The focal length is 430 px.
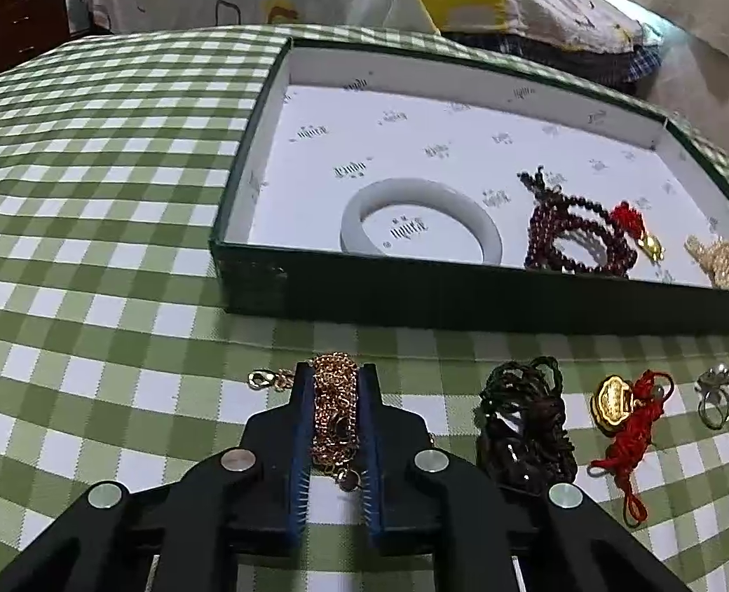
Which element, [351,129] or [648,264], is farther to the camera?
[351,129]

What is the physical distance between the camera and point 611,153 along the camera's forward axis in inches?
11.36

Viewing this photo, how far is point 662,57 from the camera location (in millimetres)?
1192

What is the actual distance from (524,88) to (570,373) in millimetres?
230

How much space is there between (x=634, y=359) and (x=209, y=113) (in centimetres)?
27.1

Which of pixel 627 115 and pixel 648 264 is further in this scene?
pixel 627 115

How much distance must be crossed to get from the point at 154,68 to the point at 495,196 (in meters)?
0.281

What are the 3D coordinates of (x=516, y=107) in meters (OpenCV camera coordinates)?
(0.119, -0.142, 0.294)

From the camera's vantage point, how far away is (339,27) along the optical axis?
0.404 m

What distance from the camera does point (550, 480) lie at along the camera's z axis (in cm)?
11.4

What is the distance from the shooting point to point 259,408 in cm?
12.9

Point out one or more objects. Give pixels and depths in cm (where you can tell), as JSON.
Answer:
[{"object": "green box", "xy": [505, 303], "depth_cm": 14.6}, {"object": "table", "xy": [8, 268], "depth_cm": 14.3}, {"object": "white bangle", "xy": [421, 230]}, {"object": "gold chain", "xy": [335, 405]}]

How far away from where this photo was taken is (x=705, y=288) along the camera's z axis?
14.2 cm

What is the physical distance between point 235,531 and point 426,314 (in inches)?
4.07

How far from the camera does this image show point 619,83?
1.118m

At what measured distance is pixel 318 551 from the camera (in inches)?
4.07

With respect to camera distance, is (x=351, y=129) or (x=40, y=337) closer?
(x=40, y=337)

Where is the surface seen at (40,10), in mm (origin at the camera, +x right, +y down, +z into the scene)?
(-1369, -1206, 1137)
